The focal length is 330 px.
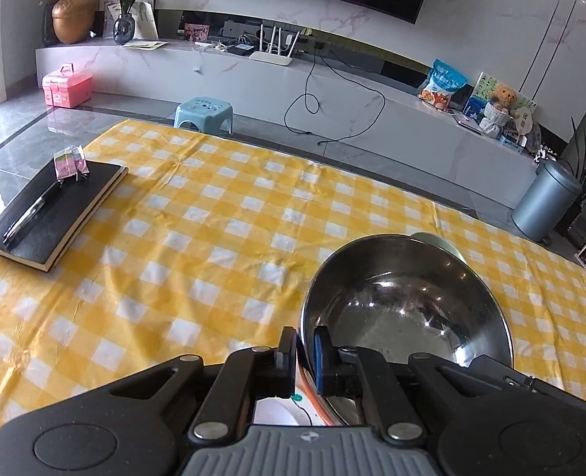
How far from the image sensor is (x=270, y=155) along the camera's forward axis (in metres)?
0.550

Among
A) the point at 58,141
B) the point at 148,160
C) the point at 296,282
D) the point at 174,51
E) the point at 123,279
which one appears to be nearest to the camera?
the point at 123,279

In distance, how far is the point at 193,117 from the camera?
1153mm

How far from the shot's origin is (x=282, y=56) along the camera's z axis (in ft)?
4.577

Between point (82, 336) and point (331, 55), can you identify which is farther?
point (331, 55)

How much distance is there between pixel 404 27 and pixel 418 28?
0.231 feet

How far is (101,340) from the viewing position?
0.865 ft

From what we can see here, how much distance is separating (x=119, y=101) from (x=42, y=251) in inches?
59.00

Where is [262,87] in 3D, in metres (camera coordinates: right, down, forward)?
(-0.143, -0.682, 1.383)

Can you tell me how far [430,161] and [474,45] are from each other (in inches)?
25.99

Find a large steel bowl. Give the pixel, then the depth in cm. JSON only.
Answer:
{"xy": [405, 306], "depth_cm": 19.0}

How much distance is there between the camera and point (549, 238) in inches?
53.58

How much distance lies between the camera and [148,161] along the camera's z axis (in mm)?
473

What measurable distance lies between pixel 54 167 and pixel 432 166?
150.2 cm

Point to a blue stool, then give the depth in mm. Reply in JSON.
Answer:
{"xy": [204, 114], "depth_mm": 1158}

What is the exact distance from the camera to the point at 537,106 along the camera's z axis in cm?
130.4

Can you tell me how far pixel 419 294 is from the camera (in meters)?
0.192

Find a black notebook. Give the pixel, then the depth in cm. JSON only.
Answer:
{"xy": [55, 213], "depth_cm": 33.1}

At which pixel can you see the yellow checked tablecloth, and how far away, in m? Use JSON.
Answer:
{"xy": [201, 226], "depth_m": 0.397}

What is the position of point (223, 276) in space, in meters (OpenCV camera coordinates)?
(-0.076, 0.041, 0.351)

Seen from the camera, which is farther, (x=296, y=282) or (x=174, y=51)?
(x=174, y=51)

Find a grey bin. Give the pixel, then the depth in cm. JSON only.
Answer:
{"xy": [546, 200], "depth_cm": 120.9}
